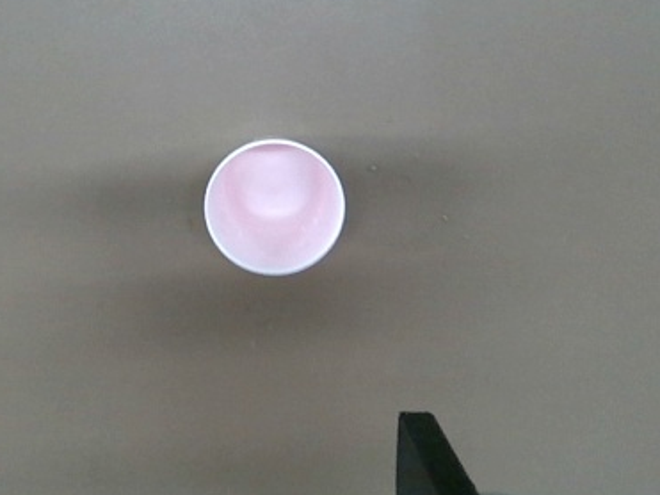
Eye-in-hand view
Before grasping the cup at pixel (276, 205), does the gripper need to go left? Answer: no
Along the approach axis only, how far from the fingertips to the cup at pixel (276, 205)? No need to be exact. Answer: 29 cm
